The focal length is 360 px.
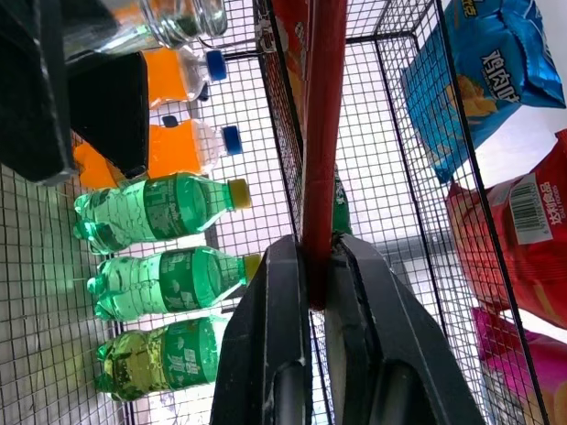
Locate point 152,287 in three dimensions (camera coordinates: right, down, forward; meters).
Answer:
(-0.115, 0.066, 0.316)

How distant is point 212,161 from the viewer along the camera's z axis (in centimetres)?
36.6

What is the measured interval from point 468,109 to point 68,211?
0.35 m

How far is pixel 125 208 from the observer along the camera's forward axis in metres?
0.31

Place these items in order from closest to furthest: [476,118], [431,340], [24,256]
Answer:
[431,340], [24,256], [476,118]

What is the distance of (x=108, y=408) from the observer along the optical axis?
326 mm

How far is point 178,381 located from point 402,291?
288 millimetres

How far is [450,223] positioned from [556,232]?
125mm

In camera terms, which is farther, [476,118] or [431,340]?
[476,118]

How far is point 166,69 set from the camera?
34.0 centimetres

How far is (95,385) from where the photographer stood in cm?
31.0

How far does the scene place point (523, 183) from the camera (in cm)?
25.2

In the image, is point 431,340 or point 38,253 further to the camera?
point 38,253

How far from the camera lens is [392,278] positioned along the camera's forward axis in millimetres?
73

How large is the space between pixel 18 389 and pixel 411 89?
1.351 feet

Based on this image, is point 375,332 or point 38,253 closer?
point 375,332

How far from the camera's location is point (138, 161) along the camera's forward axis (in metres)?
0.16

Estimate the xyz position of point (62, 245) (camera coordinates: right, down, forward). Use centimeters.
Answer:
(-18.6, 2.7, 29.9)

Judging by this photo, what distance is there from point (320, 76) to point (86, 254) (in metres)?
0.33

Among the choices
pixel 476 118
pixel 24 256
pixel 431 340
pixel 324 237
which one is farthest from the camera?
pixel 476 118

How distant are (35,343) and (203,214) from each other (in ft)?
0.51

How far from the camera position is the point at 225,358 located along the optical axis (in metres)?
0.06

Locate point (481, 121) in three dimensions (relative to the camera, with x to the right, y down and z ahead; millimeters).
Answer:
(161, -74, 295)
